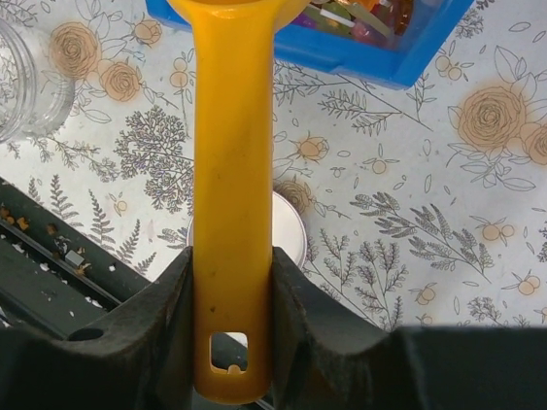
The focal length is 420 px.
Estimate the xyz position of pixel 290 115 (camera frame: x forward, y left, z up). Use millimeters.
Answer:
(292, -11, 62)

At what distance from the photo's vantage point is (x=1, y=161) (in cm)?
30.4

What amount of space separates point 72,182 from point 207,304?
0.240 metres

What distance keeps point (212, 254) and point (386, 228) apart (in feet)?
0.704

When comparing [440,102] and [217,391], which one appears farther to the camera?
[440,102]

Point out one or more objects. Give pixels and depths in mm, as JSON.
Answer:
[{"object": "yellow scoop", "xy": [232, 150], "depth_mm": 114}, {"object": "candies", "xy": [363, 0], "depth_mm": 236}]

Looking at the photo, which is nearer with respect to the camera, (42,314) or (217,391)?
(217,391)

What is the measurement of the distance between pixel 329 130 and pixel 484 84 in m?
0.102

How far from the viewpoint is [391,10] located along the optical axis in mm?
230

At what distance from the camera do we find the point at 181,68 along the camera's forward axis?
0.288 meters

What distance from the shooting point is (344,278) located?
312 millimetres

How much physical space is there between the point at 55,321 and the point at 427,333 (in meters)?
0.359

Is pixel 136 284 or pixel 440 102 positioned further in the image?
pixel 136 284

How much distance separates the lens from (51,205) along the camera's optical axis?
31.0 cm

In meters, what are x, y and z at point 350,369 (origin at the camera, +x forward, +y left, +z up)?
(0.047, -0.008, -0.018)

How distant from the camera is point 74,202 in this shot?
1.013 feet

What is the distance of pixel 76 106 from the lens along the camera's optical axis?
0.295m

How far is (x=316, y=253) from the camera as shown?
30.9cm
